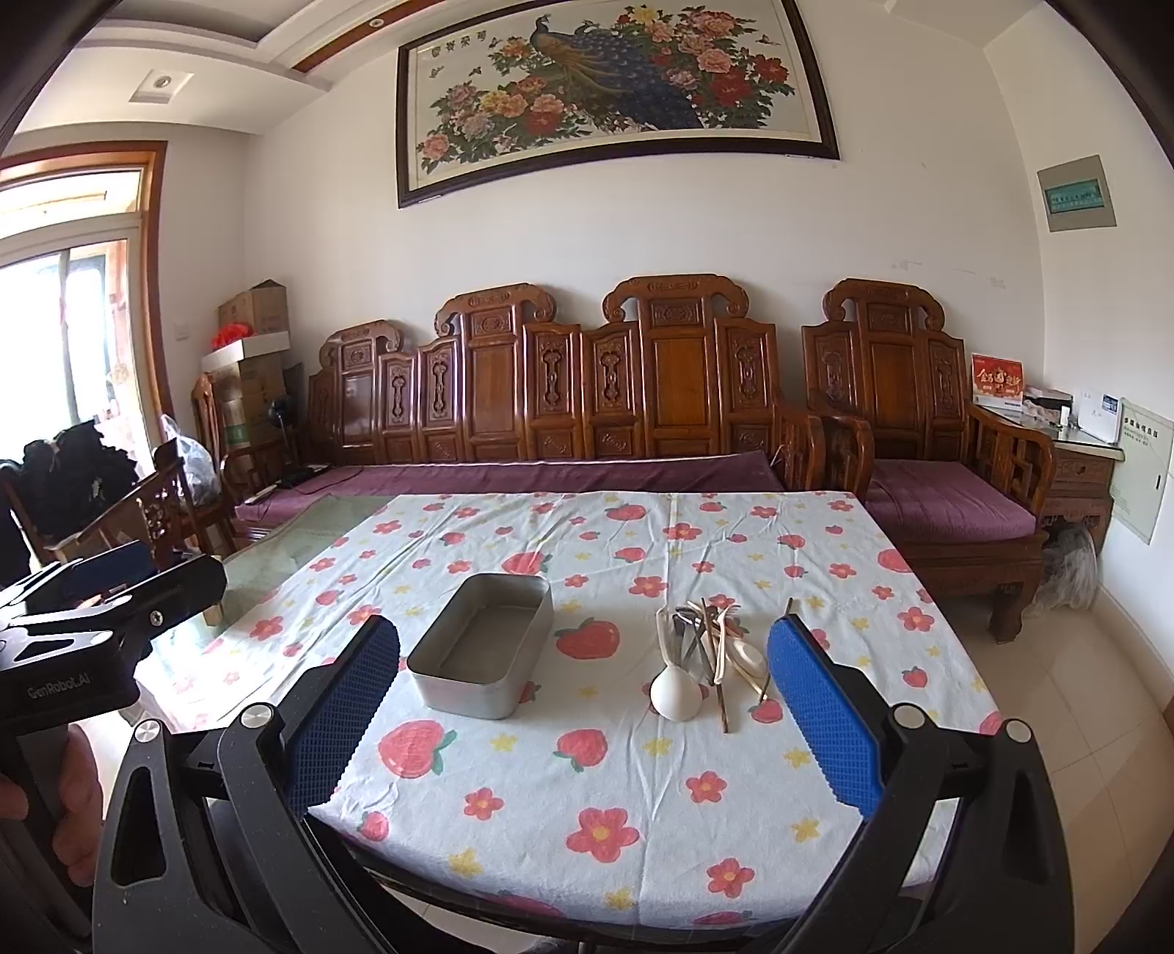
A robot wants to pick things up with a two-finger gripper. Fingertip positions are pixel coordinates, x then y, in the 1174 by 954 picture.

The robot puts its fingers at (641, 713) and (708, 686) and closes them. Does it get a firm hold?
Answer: Yes

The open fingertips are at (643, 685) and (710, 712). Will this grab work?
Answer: Yes

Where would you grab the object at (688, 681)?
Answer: [[641, 698], [710, 699]]

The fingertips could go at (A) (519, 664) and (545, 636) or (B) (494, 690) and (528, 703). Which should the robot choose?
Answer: B

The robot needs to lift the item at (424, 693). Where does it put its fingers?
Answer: [[506, 656], [545, 678]]

